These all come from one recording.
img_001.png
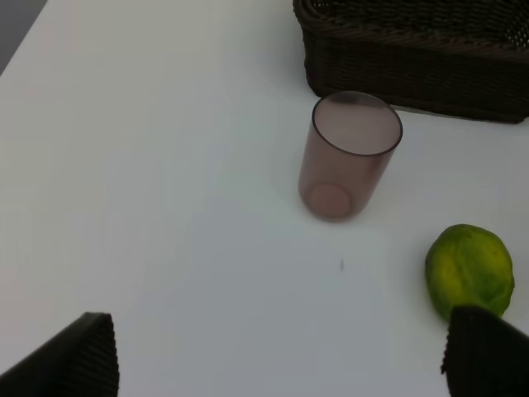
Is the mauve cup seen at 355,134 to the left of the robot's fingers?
No.
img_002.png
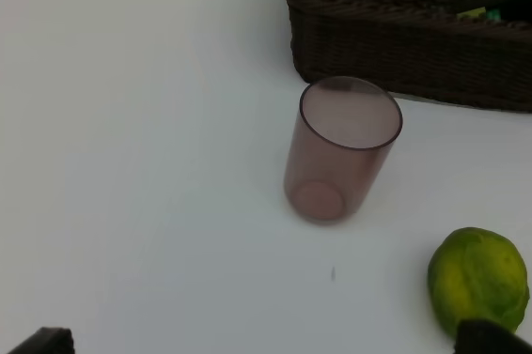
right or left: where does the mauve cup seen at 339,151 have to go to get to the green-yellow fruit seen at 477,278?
Right.
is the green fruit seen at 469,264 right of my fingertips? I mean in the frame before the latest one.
Yes.
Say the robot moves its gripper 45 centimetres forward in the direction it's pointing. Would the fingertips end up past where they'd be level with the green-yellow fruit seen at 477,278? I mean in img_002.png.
Yes.
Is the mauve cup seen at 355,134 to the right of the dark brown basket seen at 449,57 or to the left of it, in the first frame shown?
Left.
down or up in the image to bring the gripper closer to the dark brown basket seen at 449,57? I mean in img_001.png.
Up.
